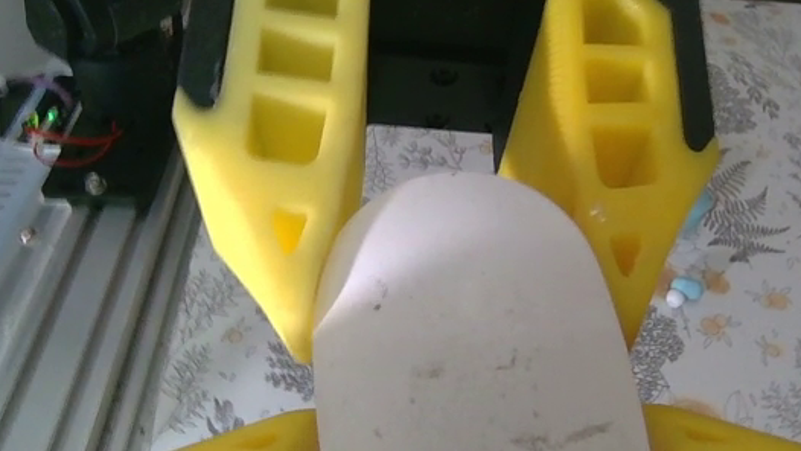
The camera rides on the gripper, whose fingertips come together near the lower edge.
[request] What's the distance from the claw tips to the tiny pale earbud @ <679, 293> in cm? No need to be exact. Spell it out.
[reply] Thirty-four centimetres
